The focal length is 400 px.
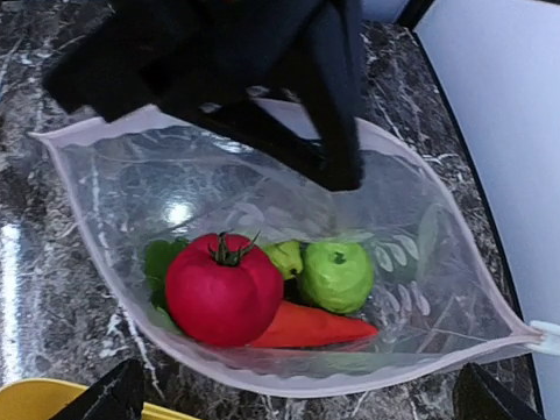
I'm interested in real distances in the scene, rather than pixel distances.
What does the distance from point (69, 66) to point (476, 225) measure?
548 mm

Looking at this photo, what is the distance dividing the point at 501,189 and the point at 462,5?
0.324 m

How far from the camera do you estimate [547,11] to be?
0.418 meters

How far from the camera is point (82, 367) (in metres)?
0.320

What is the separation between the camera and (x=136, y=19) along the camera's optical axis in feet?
0.207

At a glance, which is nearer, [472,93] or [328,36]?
[328,36]

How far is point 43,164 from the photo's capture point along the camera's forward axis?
1.254 feet

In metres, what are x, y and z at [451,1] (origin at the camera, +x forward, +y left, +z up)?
(0.595, -0.302, 0.368)

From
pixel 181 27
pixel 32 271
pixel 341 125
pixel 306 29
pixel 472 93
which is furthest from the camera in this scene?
pixel 472 93

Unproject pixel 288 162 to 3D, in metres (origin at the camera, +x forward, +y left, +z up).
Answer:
(0.145, -0.003, 0.017)

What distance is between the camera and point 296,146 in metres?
0.142

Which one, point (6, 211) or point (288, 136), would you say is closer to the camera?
point (288, 136)

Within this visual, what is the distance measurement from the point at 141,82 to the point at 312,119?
5.3 centimetres

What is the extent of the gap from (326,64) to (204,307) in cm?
17.1

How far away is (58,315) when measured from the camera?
13.04 inches

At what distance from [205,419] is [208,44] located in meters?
0.353

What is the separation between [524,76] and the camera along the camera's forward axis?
1.568 feet

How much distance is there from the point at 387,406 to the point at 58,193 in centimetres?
41.4

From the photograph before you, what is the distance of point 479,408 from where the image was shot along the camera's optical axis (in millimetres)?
78

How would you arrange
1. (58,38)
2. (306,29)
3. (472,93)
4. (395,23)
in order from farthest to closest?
1. (395,23)
2. (472,93)
3. (58,38)
4. (306,29)

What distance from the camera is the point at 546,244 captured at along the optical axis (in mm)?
462

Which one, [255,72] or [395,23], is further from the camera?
[395,23]

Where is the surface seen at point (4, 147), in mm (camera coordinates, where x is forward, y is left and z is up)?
(373, 312, 66)
